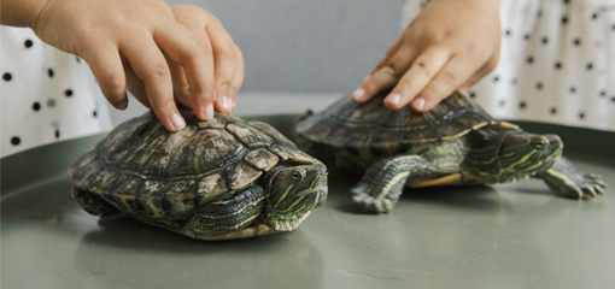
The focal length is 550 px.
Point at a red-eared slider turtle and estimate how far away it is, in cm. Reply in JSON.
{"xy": [434, 151], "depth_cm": 37.0}
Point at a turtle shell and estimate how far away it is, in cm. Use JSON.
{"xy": [180, 164], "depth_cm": 28.2}
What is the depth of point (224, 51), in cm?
33.8
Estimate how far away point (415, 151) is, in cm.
36.9
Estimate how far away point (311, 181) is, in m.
0.272
